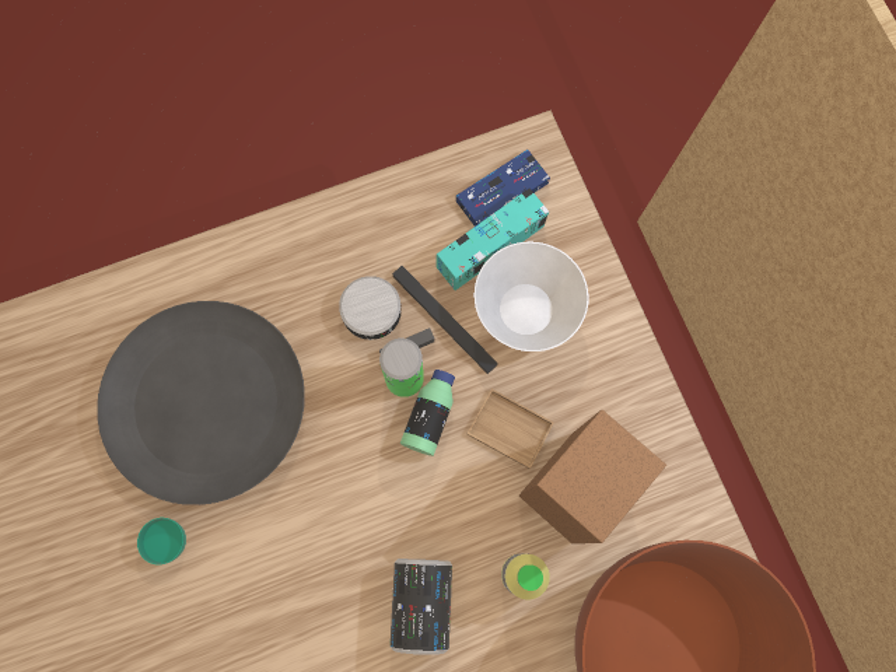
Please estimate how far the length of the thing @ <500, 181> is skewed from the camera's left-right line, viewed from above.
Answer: ~35 degrees
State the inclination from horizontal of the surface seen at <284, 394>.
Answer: ~25 degrees
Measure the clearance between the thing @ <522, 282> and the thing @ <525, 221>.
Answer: ~1.4 cm
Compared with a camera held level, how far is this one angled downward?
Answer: ~76 degrees
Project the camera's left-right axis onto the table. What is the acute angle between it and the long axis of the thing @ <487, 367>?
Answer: ~47 degrees
